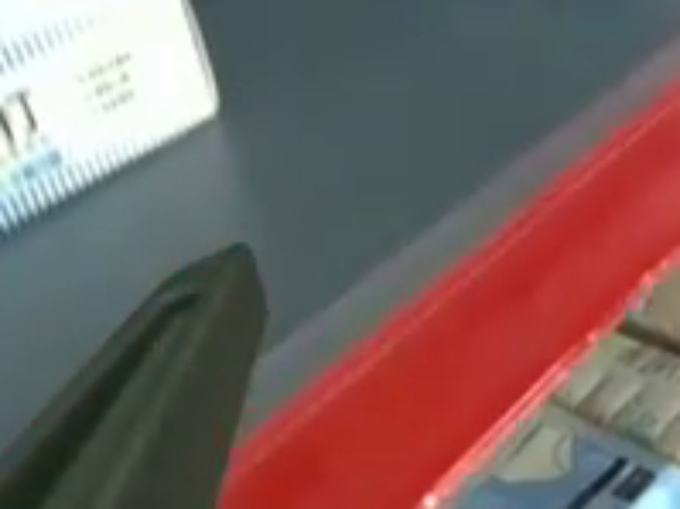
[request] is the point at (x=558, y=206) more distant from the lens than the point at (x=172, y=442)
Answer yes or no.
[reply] Yes
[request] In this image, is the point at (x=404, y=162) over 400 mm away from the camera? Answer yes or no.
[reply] No
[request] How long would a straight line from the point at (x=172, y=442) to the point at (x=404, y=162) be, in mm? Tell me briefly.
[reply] Straight line: 173 mm.
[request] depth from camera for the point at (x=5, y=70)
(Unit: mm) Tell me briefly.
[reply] Maybe 273 mm.
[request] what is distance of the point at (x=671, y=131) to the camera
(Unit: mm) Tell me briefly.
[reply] 287 mm from the camera.
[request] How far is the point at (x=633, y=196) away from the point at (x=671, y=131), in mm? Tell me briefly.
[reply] Somewhere around 22 mm.
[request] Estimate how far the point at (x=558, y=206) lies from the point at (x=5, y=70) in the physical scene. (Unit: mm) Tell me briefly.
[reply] Around 124 mm, point to point.
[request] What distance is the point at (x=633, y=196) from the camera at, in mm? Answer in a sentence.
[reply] The camera is 279 mm from the point at (x=633, y=196).
